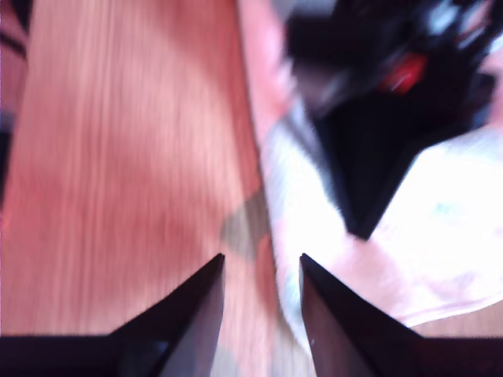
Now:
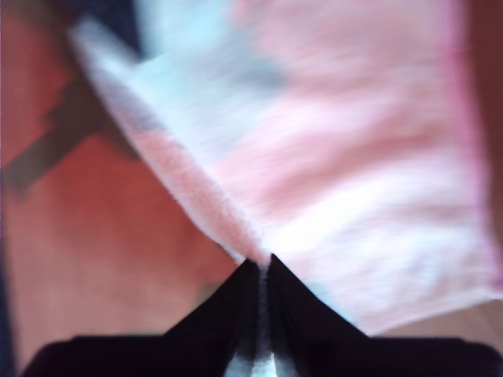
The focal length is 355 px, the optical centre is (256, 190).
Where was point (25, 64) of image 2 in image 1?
out of view
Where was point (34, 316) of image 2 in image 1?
[16, 247]
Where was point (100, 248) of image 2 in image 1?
[139, 177]
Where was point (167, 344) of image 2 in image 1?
on the gripper
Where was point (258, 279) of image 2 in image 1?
on the gripper
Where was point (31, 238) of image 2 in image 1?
[46, 134]
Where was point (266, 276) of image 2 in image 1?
on the gripper
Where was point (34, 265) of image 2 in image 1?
[40, 171]
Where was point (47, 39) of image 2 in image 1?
out of view
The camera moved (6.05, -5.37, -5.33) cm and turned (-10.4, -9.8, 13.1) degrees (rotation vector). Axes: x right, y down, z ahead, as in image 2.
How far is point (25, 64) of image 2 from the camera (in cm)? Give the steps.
Match in image 1: out of view, so can't triangulate
Depth ≈ 19.8 cm
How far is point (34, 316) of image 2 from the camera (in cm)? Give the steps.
Match in image 1: (16, 247)
Lens distortion: small
Corrected for the turn = (16, 247) rotated by (10.4, 9.8, -13.1) degrees = (109, 221)
Disparity in y = 221 − 316 = -95 px
Pixels from centre = 221 − 190 = 31 px
Depth = (focal length × move down − pixels from centre × move ahead) / disparity = (355 × (-5.37) − 31 × (-5.33)) / (-95) = (-1906.35 − (-165.23)) / (-95) = -1741.12 / (-95) = 18.3 cm
